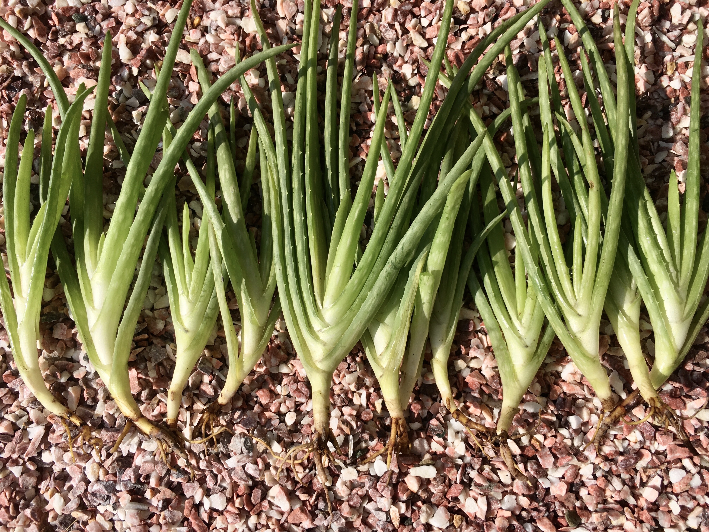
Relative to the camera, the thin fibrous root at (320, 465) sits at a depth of 53 centimeters.
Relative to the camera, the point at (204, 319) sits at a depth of 55 centimeters.
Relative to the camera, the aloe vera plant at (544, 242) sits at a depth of 53 centimeters.
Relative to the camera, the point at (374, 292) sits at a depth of 52 centimeters.
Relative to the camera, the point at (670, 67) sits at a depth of 61 centimeters.
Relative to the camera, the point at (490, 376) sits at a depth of 58 centimeters.
